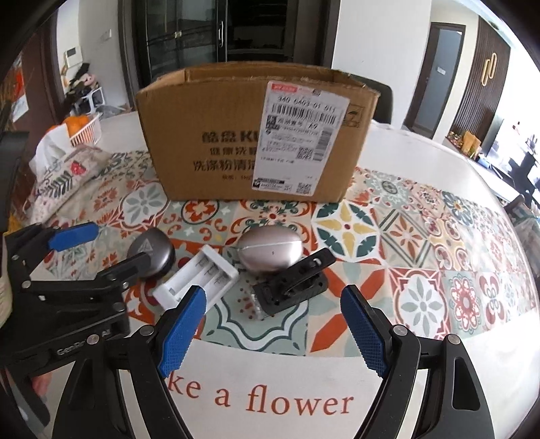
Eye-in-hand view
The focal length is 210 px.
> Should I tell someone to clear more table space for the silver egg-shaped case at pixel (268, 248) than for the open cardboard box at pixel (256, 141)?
no
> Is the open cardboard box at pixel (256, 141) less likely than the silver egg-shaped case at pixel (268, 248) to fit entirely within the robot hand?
yes
